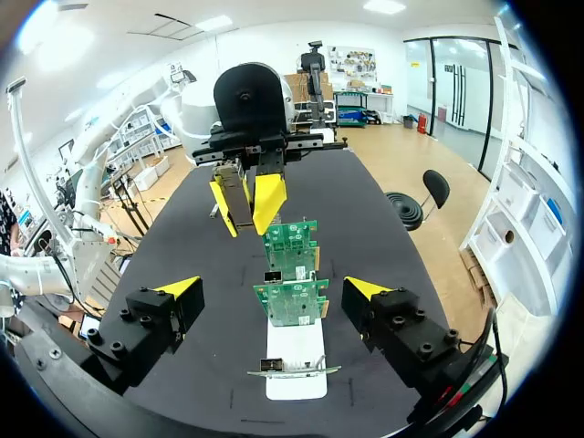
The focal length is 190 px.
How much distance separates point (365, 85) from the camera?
10.353ft

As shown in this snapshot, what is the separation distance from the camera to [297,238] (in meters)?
0.225

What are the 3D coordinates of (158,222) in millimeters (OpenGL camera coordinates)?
(-373, -29, -507)

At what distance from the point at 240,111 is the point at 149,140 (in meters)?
5.037

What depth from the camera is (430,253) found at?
3.488 ft

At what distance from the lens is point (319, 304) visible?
181mm

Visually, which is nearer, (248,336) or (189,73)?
(248,336)

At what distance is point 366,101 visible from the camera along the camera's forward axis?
10.729 ft

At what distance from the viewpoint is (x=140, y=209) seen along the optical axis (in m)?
2.130

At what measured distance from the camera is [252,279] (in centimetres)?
32.9

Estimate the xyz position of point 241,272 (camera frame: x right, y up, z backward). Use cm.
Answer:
(-7.2, -11.1, -34.4)

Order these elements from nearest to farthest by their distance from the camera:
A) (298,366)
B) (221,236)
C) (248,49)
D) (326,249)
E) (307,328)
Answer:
(298,366)
(307,328)
(326,249)
(221,236)
(248,49)

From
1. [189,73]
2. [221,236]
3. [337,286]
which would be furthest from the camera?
[189,73]

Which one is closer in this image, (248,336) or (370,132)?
(248,336)

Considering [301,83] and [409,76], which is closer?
[301,83]

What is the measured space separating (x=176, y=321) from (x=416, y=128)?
4871 millimetres

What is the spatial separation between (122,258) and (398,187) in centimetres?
244.8

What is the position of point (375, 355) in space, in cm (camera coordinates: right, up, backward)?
(13.4, -20.0, -19.0)

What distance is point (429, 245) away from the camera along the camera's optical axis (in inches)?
43.70

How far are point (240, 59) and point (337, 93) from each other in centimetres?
192.4

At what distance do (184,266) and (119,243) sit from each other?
2.100 meters

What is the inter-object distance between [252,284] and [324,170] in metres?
0.425

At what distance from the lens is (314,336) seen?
0.230 metres
